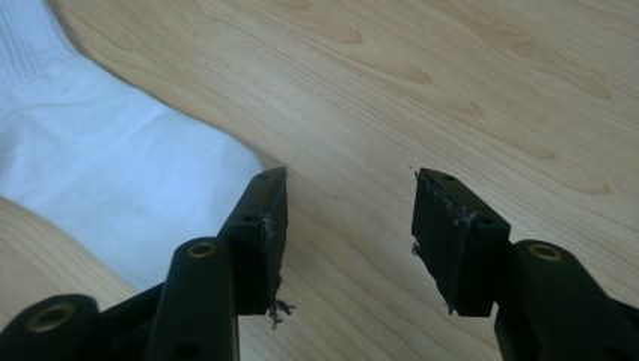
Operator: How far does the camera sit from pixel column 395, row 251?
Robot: Its depth is about 0.171 m.
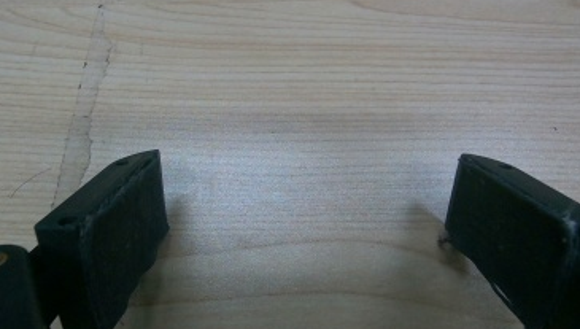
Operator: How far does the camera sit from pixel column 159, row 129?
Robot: Its depth is about 0.125 m.
